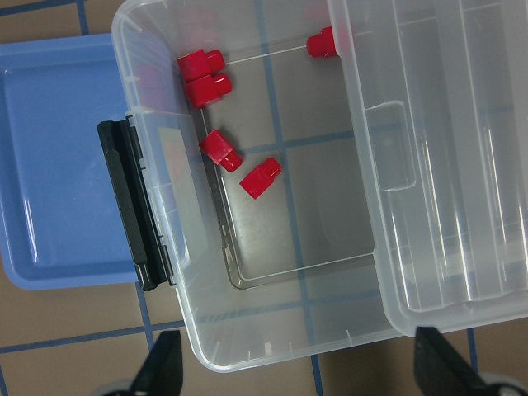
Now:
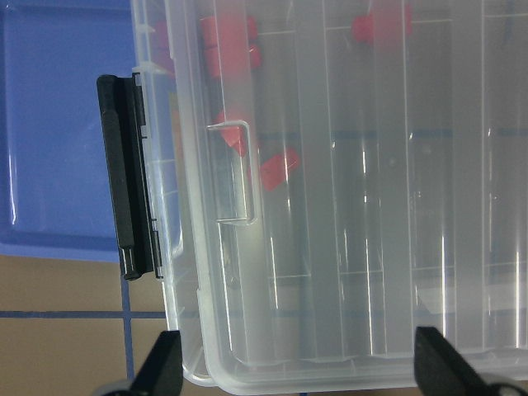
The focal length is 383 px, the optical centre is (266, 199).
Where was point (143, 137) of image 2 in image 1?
[142, 168]
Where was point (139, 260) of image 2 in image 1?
[153, 273]
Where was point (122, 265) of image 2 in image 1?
[139, 279]
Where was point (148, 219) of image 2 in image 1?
[156, 236]
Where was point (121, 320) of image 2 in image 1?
[143, 334]
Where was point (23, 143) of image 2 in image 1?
[35, 188]
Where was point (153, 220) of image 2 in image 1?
[161, 236]
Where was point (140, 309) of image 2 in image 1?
[160, 321]
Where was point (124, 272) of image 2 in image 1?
[142, 285]
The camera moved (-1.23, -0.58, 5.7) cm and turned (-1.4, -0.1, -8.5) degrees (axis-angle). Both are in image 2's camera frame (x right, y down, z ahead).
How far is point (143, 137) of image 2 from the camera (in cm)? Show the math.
In image 1: (142, 168)
Lens distortion: small
With the camera's turn undone = (142, 168) rotated by (1.4, 0.1, 8.5) degrees = (149, 141)
Parallax in x = 149 - 143 = 6 px, too small to triangulate
Estimated depth: about 31.6 cm
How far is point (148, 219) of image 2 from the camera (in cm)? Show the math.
In image 1: (156, 236)
Lens distortion: small
With the camera's turn undone = (156, 236) rotated by (1.4, 0.1, 8.5) degrees = (153, 210)
Parallax in y = 210 - 219 = -9 px, too small to triangulate
Estimated depth: about 32.6 cm
